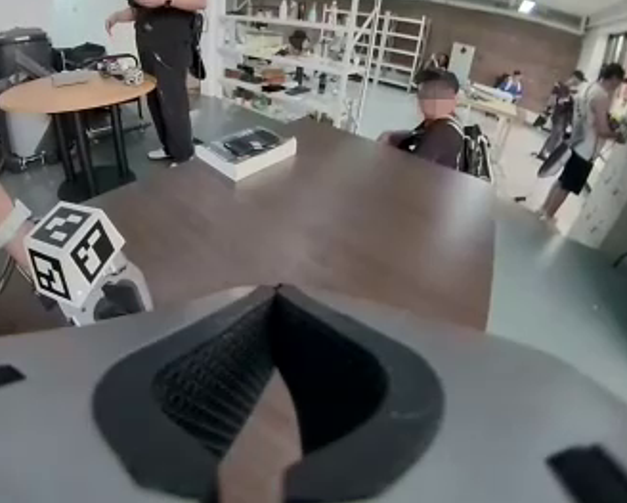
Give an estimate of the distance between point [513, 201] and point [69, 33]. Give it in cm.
Approximately 733cm.
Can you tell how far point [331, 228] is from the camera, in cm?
The camera is 65cm from point [331, 228].
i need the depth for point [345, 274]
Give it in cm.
Point [345, 274] sits about 56cm away.
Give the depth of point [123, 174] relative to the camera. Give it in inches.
Point [123, 174] sits about 73in away.
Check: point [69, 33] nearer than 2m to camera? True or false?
False
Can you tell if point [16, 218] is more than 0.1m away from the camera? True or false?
True
